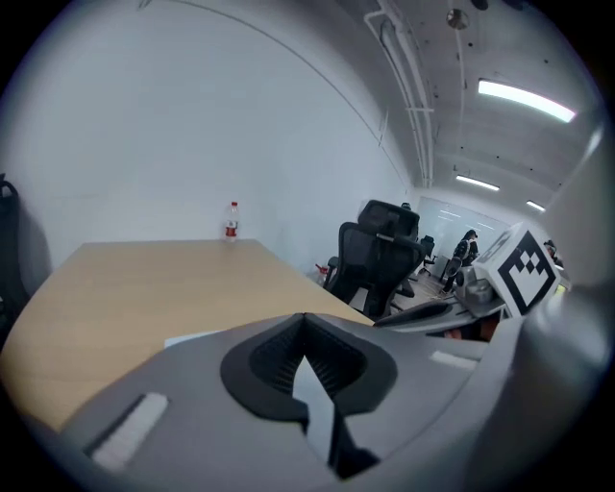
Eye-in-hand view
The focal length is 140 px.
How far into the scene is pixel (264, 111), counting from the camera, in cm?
68.1 centimeters
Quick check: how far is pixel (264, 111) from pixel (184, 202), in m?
0.698 meters
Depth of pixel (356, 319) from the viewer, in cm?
42.6 centimeters
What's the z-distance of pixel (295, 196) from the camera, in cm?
107.8 centimeters
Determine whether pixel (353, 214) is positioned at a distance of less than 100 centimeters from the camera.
No
